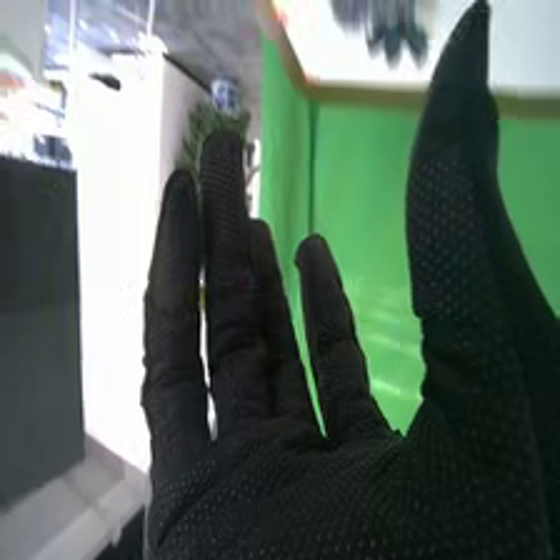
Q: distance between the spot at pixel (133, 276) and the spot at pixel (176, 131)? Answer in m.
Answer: About 0.90 meters.
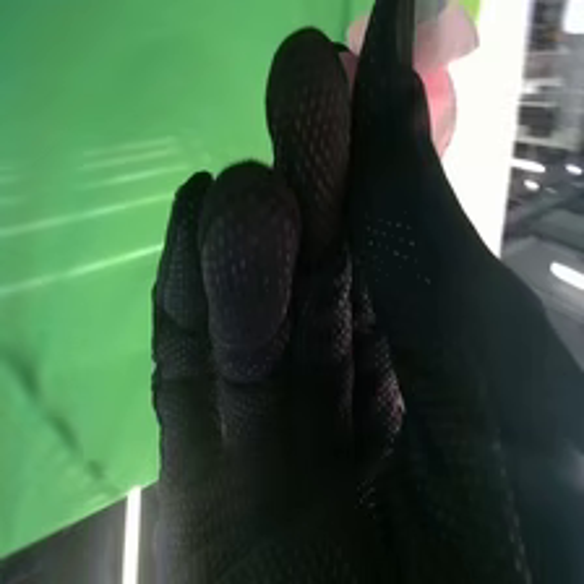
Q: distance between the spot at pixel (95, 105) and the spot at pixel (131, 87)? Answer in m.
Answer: About 0.11 meters.
